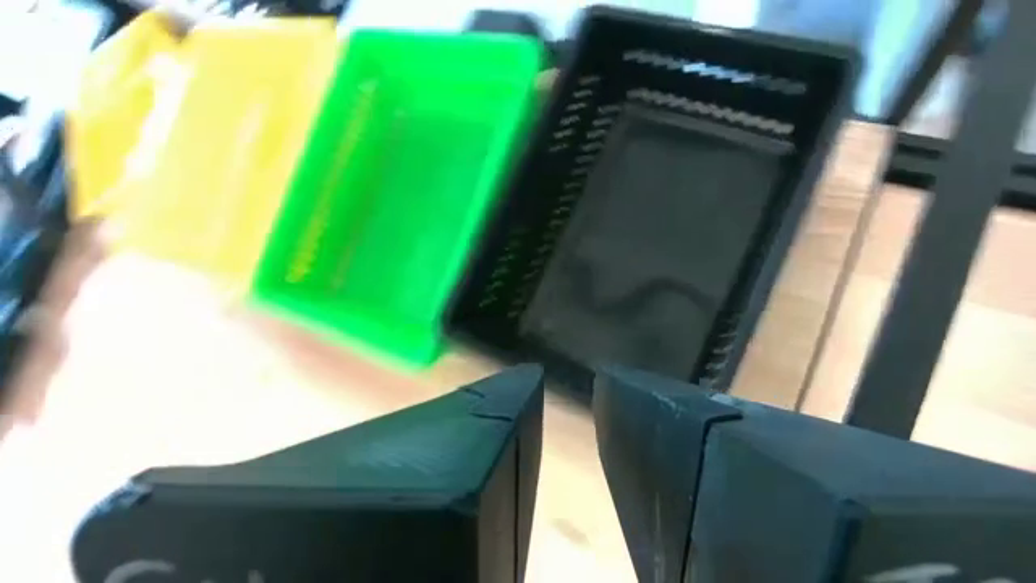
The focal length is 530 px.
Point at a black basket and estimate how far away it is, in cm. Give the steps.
Position in the image: (742, 91)
Opposite edges: (531, 142), (786, 251)
Size in the image = √((786 − 531)² + (251 − 142)²) = 277 px
Actual size ≈ 11.8 cm
Distance = focal length × actual size / size in the image = 530 × 11.8 / 277 = 22.6 cm
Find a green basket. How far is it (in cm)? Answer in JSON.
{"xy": [418, 128], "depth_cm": 31.5}
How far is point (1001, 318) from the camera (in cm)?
23.2
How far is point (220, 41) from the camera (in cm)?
30.9
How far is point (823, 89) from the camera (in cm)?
20.2
